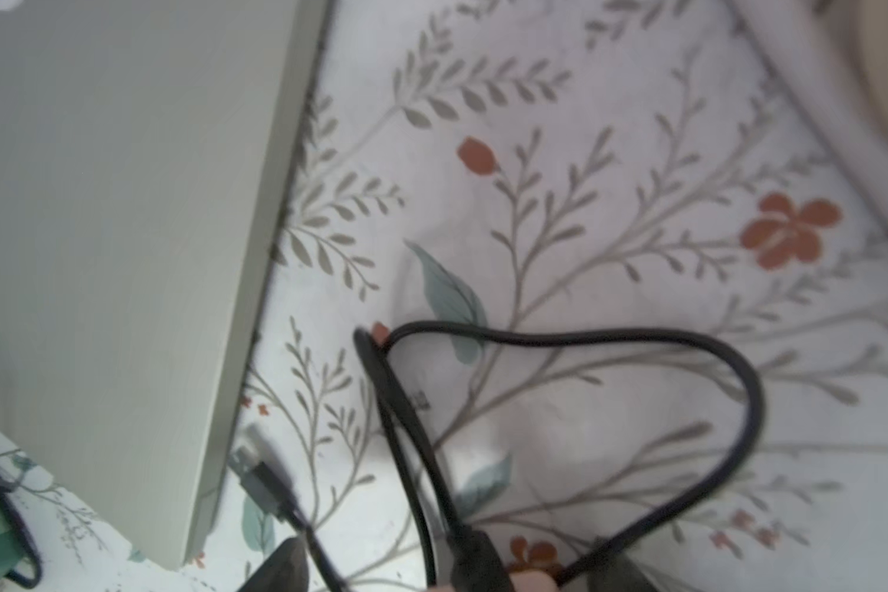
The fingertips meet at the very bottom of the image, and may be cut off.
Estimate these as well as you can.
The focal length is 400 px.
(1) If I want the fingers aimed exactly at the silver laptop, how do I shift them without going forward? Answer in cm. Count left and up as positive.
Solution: 10.4, 8.9
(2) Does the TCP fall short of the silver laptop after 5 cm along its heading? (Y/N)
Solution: Y.
